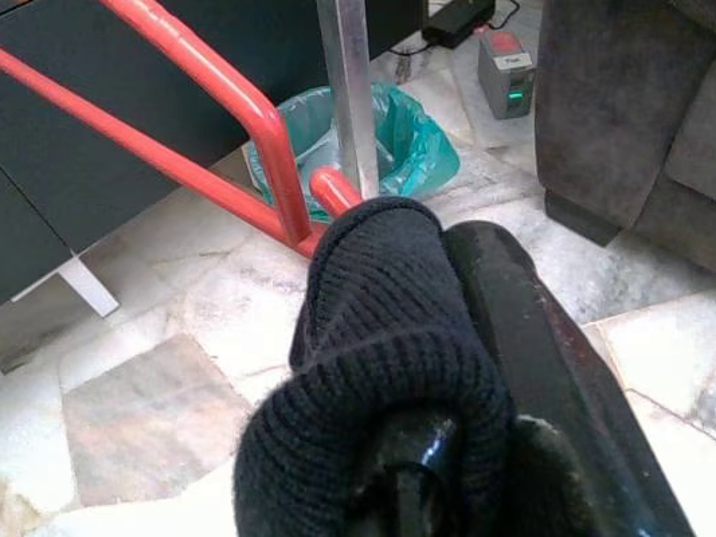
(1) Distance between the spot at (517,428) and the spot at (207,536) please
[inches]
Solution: Approximately 31.2 in.
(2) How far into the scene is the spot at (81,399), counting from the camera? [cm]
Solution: Approximately 88.0 cm.
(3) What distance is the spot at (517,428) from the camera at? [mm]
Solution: Approximately 63 mm.
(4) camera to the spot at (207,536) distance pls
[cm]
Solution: Approximately 74.1 cm.
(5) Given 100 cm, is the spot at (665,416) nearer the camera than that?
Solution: Yep.
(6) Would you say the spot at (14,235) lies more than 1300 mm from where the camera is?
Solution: Nope.
